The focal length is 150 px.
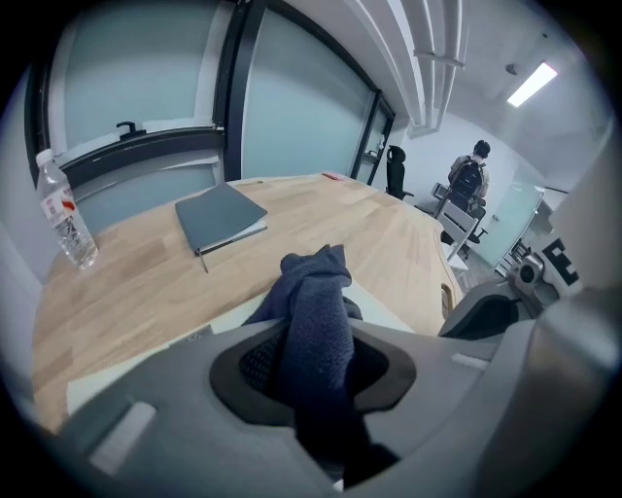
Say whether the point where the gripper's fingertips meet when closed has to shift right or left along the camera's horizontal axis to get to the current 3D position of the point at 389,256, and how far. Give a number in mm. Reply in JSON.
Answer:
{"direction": "right", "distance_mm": 175}

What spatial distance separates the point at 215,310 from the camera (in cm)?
15.6

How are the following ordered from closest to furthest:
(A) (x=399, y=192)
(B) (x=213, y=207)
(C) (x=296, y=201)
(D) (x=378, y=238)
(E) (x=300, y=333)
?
1. (E) (x=300, y=333)
2. (B) (x=213, y=207)
3. (D) (x=378, y=238)
4. (C) (x=296, y=201)
5. (A) (x=399, y=192)

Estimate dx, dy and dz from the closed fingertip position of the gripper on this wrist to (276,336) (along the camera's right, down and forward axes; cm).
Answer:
(-2.9, 0.1, -2.9)

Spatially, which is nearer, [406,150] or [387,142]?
[387,142]

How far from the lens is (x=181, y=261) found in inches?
7.66

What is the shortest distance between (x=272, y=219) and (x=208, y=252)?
0.533 ft

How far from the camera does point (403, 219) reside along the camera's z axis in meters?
0.54

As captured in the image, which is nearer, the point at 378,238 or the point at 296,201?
the point at 378,238

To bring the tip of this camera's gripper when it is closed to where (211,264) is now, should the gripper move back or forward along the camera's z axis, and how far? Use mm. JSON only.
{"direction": "forward", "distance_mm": 97}

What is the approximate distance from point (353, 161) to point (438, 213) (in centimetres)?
125.3

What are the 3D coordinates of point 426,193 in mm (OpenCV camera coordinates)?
(2523, -1165, 2620)

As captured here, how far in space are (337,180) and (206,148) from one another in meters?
0.72

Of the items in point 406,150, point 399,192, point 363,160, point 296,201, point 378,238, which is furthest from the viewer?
point 406,150

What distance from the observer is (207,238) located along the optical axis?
0.749 feet

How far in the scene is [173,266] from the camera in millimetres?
184

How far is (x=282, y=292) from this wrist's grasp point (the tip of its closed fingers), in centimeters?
3.5

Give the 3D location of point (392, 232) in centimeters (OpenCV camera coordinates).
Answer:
(25.0, -4.1, 41.6)

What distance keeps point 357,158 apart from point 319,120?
3.087ft

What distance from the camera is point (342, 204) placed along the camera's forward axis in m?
0.50

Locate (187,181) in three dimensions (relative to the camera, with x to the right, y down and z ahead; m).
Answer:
(-0.651, -0.344, 0.604)

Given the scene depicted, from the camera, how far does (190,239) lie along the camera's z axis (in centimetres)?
22.0

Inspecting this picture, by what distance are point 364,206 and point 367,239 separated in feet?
0.79

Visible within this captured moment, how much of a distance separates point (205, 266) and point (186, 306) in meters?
0.07

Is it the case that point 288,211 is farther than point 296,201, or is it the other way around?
point 296,201

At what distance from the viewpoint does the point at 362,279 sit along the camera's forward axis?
247 millimetres

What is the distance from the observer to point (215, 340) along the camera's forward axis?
2.47 inches
